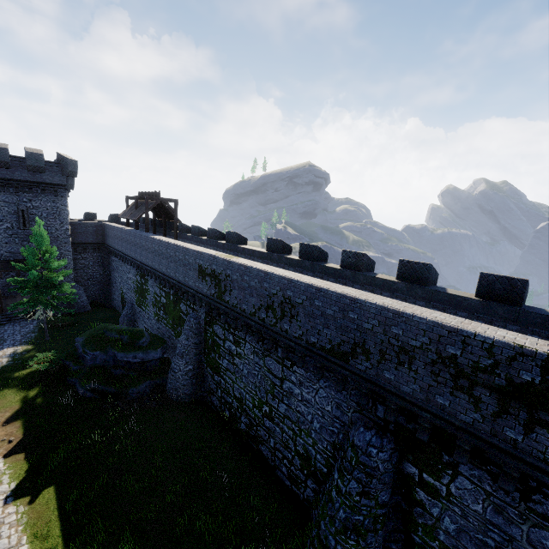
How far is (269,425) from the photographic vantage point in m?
14.0

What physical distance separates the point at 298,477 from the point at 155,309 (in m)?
18.0

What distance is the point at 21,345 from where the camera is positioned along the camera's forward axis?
2372 cm

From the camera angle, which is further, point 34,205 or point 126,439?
point 34,205

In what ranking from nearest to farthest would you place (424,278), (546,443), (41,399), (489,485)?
1. (546,443)
2. (489,485)
3. (424,278)
4. (41,399)

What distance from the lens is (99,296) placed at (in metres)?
36.3

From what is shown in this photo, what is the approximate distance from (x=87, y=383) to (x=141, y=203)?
17.5 meters

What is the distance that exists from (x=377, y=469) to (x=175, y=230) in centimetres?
2542

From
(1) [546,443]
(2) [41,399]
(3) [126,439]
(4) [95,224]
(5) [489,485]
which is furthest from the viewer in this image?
(4) [95,224]

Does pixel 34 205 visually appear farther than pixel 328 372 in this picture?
Yes

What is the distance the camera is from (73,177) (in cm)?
2961

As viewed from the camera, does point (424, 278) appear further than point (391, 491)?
Yes

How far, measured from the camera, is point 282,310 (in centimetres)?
1186

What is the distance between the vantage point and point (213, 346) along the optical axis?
57.7 ft

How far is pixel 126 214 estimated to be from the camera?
28.1 metres

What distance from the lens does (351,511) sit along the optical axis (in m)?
9.02

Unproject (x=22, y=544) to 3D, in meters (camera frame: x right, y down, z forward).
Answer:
(-9.35, 10.02, 10.20)

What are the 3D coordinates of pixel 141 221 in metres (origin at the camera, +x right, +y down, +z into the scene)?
(-17.99, -7.12, 37.03)

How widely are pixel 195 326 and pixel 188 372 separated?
314 cm

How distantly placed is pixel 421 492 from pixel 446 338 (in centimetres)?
534

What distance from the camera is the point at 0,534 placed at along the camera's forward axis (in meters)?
10.4

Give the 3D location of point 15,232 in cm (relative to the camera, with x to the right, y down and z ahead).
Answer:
(-2600, -425, 2750)

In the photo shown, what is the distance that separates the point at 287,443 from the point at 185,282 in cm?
1143
